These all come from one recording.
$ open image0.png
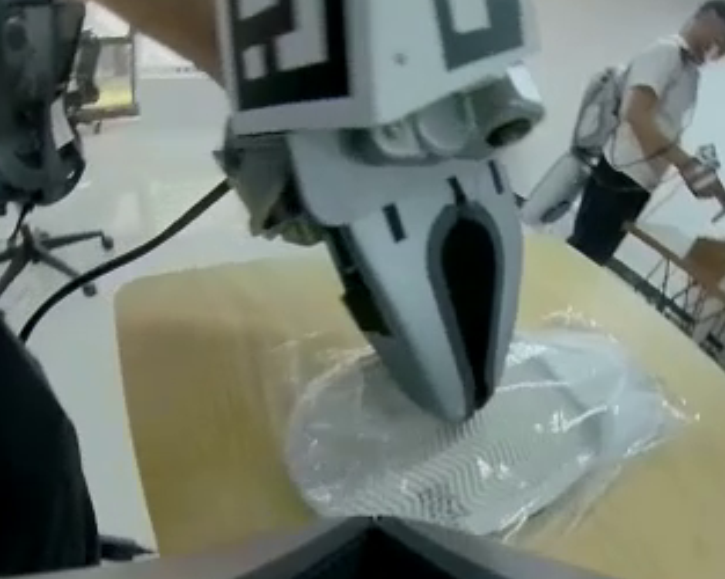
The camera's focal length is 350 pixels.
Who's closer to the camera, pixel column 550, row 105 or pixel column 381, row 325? Pixel column 381, row 325.
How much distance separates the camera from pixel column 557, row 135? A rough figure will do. 9ft.
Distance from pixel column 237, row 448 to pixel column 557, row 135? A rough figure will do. 12ft.
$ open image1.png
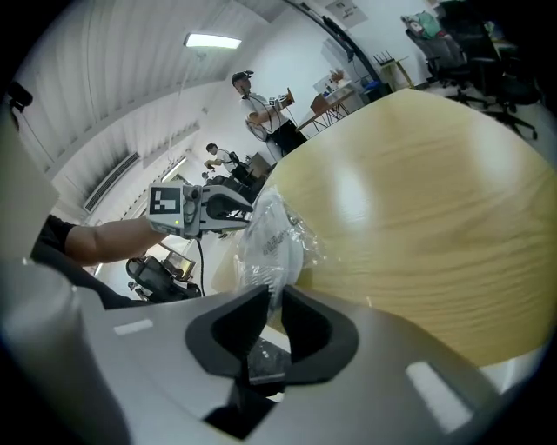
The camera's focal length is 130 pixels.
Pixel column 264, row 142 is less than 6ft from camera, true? Nope.
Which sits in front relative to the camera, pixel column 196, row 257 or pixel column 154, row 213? Pixel column 154, row 213.
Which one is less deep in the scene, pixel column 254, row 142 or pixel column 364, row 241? Pixel column 364, row 241.
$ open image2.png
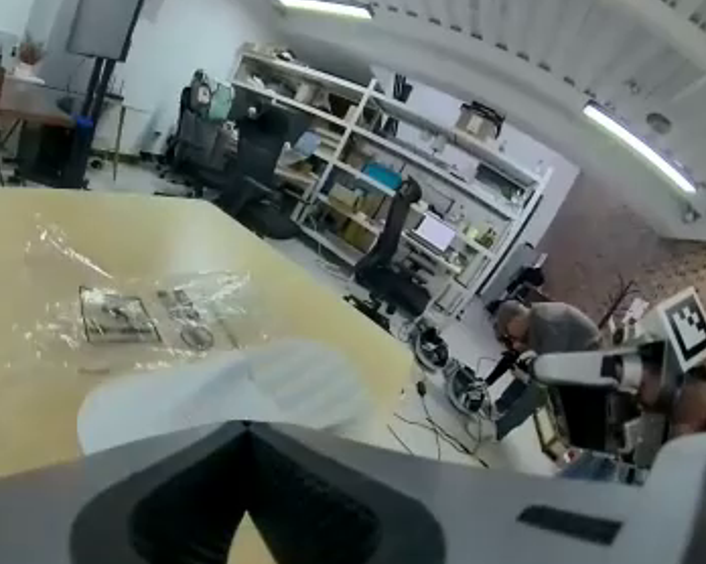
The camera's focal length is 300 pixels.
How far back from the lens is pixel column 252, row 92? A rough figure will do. 11ft.
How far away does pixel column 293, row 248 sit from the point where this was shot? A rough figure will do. 10ft.
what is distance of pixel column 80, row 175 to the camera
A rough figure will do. 4ft.
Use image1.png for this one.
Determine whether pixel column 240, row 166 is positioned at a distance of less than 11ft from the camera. Yep.
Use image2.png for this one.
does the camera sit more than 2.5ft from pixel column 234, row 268 Nope.
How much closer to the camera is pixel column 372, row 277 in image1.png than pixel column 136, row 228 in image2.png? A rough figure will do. 1ft.
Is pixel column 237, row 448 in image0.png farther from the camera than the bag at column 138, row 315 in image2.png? Nope.
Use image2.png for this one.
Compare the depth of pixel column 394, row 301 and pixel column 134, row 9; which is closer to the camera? Pixel column 134, row 9.
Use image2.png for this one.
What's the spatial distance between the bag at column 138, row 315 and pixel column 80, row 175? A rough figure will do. 6ft.
